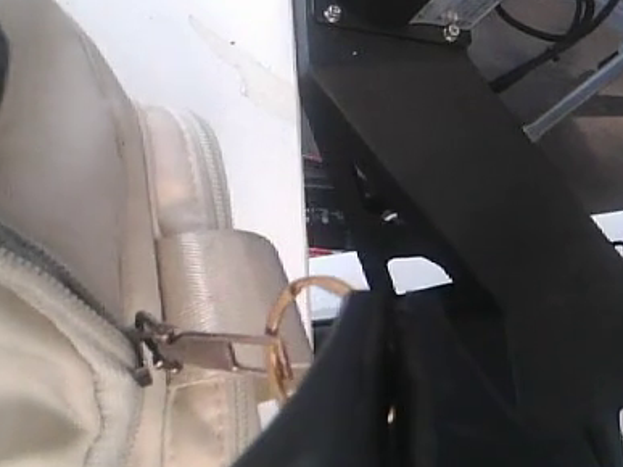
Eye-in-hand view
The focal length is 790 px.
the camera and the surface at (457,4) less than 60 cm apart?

Yes.

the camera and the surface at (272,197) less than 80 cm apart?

Yes.

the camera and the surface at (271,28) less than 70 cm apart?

Yes.

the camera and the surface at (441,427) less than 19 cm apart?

Yes.

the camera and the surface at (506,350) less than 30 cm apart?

No.

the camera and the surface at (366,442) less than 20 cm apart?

Yes.

